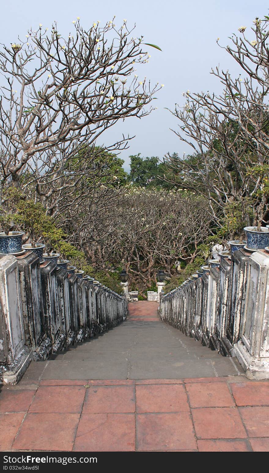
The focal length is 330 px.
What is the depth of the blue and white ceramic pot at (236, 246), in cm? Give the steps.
Edge pixels: (227, 243), (246, 243)
True span ~ 26.6 cm
Apparent span = 246 - 227 = 19 px
Distance = focal length * true span / apparent span = 330 * 26.6 / 19 = 462.0 cm
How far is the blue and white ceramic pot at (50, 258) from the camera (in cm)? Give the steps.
Edge pixels: (42, 257), (59, 257)
True span ~ 25.7 cm
Apparent span = 59 - 42 = 17 px
Distance = focal length * true span / apparent span = 330 * 25.7 / 17 = 498.9 cm
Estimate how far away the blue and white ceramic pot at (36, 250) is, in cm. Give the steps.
Edge pixels: (22, 247), (45, 247)
True span ~ 32.0 cm
Apparent span = 45 - 22 = 23 px
Distance = focal length * true span / apparent span = 330 * 32.0 / 23 = 459.1 cm
